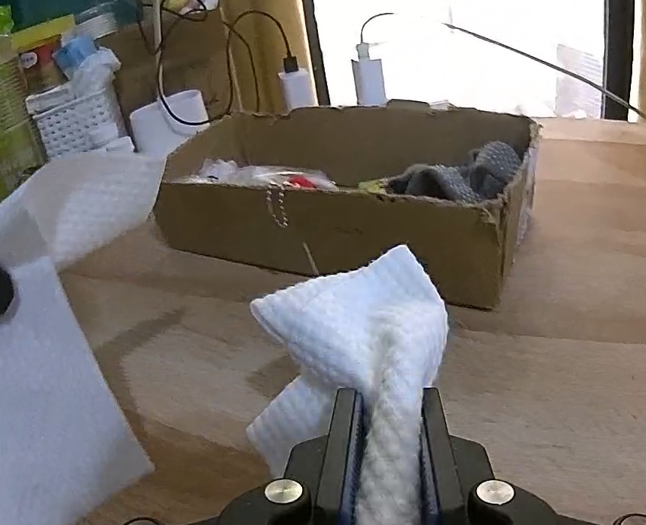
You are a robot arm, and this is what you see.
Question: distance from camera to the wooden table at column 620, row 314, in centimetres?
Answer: 21.0 cm

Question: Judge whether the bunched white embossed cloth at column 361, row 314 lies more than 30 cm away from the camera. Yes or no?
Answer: no

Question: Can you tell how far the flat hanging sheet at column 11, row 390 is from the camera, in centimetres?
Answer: 14.3 cm

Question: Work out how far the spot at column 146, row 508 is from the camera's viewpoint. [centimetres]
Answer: 17.9 cm

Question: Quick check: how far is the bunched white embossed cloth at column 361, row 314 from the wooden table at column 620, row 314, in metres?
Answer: 0.161 m

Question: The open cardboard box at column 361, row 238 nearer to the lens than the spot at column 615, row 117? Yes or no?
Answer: yes

